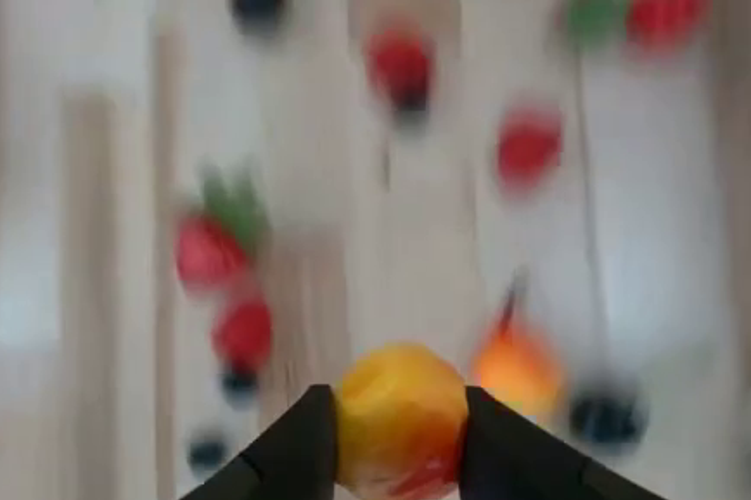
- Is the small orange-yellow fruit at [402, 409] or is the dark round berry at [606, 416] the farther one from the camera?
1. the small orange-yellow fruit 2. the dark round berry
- 2
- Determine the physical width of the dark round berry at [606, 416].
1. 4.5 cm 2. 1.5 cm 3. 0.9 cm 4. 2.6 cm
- 4
